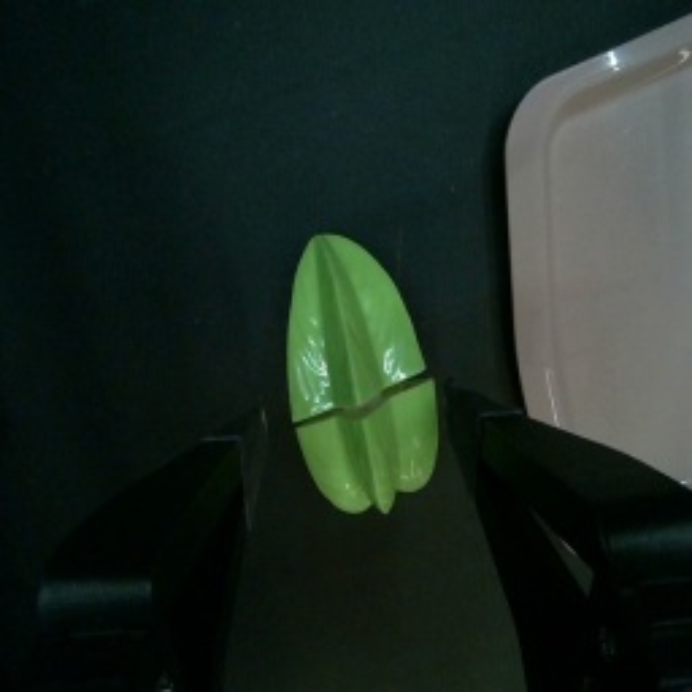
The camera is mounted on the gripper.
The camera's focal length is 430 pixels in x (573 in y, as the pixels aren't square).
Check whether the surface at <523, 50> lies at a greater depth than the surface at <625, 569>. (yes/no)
Yes
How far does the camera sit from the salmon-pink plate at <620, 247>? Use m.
Approximately 0.156 m
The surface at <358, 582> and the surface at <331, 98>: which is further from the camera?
The surface at <358, 582>
